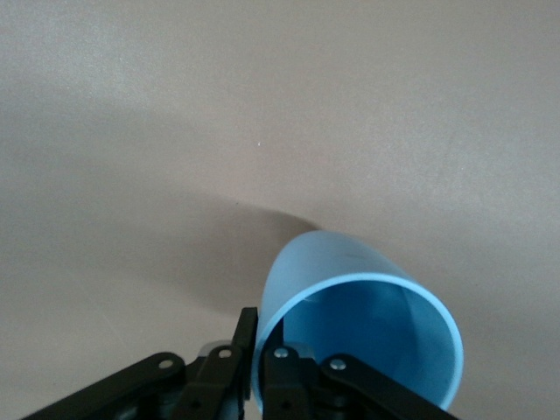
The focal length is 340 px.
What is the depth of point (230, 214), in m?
0.226
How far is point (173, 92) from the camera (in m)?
0.210
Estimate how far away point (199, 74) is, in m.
0.208
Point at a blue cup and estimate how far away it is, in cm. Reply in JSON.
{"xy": [343, 299], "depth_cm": 21.7}
